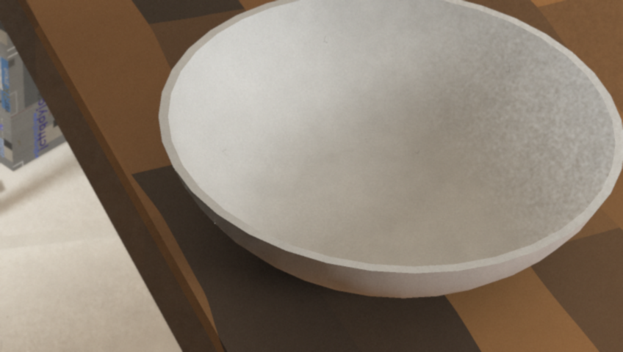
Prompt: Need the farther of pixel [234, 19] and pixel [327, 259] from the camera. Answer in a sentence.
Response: When pixel [234, 19] and pixel [327, 259] are compared by camera distance, the farther is pixel [234, 19].

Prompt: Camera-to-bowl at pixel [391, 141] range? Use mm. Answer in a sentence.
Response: From the viewpoint of this photo, the bowl at pixel [391, 141] is 699 millimetres away.

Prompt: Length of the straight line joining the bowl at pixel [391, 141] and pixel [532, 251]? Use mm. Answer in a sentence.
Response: Going straight from the bowl at pixel [391, 141] to pixel [532, 251] covers 108 millimetres.

